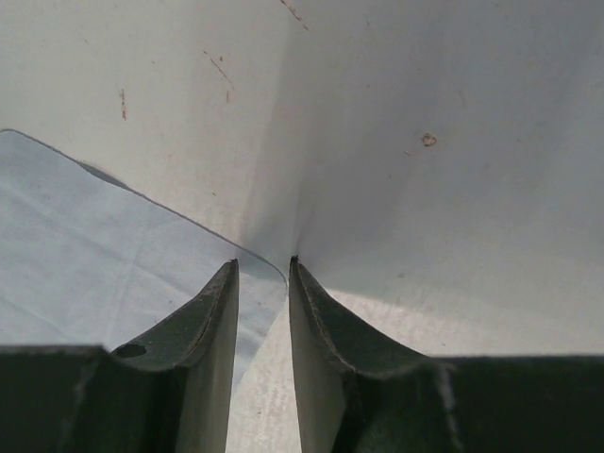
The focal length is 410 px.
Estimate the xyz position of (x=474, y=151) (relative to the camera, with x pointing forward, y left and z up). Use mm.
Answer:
(127, -51, 23)

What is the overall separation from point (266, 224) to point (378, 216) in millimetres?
40

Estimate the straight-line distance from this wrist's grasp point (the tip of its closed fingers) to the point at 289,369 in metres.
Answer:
0.048

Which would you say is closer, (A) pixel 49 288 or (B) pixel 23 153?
(B) pixel 23 153

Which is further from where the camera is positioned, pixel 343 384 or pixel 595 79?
pixel 595 79

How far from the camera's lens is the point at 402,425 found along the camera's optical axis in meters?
0.043

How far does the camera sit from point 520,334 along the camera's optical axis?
145 mm

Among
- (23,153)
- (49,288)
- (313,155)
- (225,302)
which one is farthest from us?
(49,288)

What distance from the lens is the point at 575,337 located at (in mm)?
142

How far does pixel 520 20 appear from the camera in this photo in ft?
0.373

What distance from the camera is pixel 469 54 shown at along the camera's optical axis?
0.118 meters

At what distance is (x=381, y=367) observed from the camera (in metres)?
0.066

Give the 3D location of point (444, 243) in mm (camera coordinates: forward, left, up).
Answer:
(139, -47, -6)

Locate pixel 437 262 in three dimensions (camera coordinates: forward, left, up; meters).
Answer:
(0.141, -0.045, -0.012)

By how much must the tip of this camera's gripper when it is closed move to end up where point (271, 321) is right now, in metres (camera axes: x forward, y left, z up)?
(0.013, -0.002, -0.021)

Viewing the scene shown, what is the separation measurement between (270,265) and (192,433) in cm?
9.5

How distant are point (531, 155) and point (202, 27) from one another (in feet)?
0.354

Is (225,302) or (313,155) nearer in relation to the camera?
(225,302)

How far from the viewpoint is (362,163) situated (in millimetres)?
134

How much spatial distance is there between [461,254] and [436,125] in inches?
1.71

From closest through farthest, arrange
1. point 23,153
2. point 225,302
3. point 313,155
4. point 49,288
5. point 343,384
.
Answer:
point 343,384
point 225,302
point 313,155
point 23,153
point 49,288

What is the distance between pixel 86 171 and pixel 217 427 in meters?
0.113

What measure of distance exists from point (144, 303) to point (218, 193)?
6.4 centimetres

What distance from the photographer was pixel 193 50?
130mm

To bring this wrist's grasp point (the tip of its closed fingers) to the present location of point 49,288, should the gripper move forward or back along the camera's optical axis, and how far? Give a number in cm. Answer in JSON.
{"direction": "forward", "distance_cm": 3.0}

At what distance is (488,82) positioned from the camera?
120 mm

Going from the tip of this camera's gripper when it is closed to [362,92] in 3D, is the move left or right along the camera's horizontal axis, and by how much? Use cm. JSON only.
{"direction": "right", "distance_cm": 3.3}
